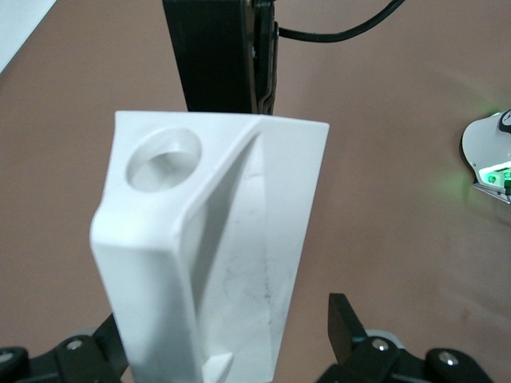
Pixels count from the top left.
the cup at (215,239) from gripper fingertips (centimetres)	6.2
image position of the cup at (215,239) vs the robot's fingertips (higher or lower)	higher
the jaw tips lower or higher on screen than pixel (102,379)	higher
